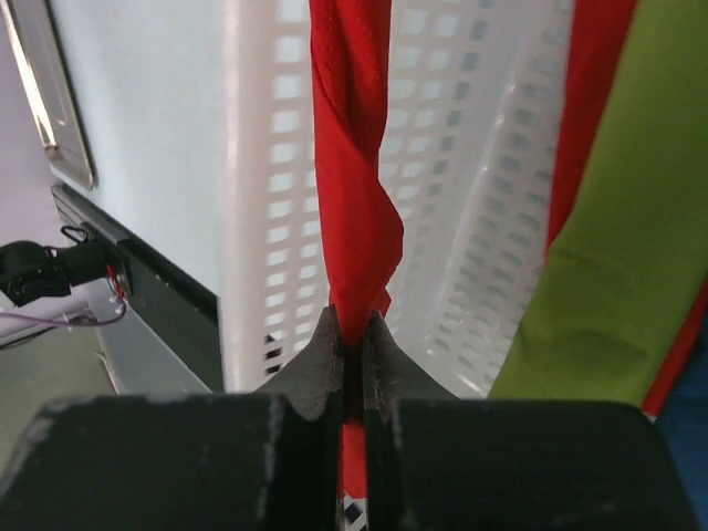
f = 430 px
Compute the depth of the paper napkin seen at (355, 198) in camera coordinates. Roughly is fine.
roughly 100 millimetres
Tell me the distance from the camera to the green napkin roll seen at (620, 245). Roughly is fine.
roughly 125 millimetres
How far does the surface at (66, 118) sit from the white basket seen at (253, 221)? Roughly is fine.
roughly 629 millimetres
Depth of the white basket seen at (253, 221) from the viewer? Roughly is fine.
roughly 148 millimetres
